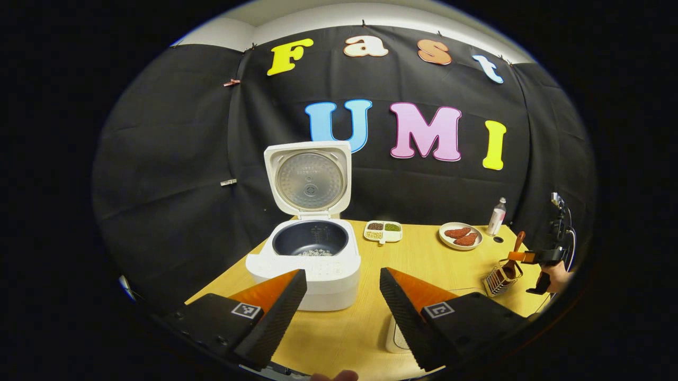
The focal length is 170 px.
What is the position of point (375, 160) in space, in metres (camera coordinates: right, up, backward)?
(0.167, 0.180, -0.756)

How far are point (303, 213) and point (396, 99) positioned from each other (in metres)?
0.684

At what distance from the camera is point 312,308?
0.287 meters

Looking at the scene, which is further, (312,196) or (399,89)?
(399,89)

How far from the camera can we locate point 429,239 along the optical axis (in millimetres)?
611

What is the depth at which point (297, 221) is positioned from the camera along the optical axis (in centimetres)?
50.8

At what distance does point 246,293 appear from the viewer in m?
0.086

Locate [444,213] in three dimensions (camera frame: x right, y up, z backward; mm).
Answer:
(552, -112, -759)

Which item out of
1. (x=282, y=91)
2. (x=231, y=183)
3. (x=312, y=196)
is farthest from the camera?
(x=231, y=183)

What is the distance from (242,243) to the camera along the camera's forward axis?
97.6 cm

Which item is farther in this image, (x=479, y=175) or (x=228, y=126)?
(x=228, y=126)

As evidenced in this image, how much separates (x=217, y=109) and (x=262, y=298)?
1.109m

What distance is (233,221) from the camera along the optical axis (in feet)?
3.016

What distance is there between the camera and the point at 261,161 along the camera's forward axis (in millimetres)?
894

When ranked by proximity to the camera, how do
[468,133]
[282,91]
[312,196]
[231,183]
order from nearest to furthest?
1. [312,196]
2. [468,133]
3. [282,91]
4. [231,183]

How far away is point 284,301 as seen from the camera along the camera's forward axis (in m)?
0.086

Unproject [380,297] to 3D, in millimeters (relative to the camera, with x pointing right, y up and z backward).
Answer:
(105, -300, -350)

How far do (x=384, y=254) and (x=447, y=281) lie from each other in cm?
25.0

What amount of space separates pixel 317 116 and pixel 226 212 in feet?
2.706

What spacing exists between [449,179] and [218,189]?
125.6 centimetres

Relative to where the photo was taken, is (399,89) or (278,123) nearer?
(399,89)

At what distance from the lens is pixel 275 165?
43.9cm

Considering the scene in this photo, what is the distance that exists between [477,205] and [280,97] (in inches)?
49.48
